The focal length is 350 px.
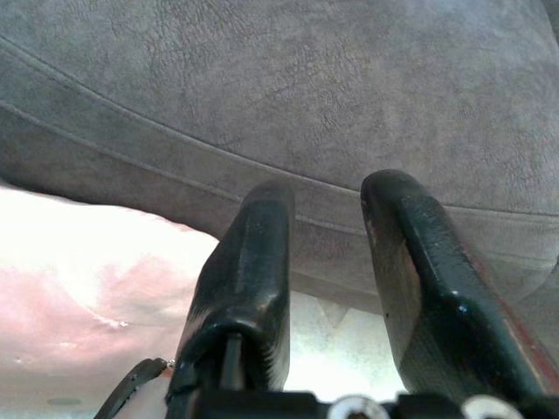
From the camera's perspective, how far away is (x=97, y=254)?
10.31 inches

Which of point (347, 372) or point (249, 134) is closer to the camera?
point (249, 134)

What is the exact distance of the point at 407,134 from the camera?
0.255m

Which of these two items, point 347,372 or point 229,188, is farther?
point 347,372

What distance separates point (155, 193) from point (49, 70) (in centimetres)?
10.8

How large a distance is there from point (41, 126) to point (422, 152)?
273 mm

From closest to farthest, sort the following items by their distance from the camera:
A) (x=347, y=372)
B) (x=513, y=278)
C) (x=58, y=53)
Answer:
(x=58, y=53)
(x=513, y=278)
(x=347, y=372)

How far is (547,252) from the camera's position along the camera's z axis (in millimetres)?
290

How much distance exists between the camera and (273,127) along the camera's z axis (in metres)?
0.245

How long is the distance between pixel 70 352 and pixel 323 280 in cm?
23.5

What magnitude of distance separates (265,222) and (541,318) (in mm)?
397

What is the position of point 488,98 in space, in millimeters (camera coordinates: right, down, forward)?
(165, -81, 276)

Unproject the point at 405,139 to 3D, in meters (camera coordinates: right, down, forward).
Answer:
(0.092, -0.045, 0.255)

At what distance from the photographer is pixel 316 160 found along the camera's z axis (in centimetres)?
25.2

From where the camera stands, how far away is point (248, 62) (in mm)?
239

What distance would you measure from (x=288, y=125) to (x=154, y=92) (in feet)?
0.304

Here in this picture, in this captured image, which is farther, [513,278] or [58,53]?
[513,278]

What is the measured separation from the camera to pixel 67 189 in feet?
0.969

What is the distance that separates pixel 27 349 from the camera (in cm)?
27.9

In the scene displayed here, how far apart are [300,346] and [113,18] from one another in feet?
1.724

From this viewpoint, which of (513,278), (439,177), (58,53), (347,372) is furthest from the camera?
(347,372)

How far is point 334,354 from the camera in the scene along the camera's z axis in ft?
1.940

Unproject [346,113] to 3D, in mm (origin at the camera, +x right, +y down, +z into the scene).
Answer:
(47, -62, 247)
